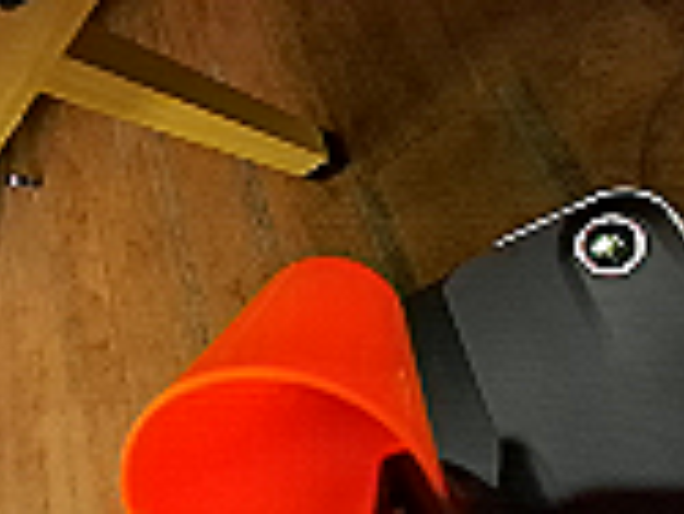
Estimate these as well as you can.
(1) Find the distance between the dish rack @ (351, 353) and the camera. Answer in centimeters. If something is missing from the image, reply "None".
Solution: None
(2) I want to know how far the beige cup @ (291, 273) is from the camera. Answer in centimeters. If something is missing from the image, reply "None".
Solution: None
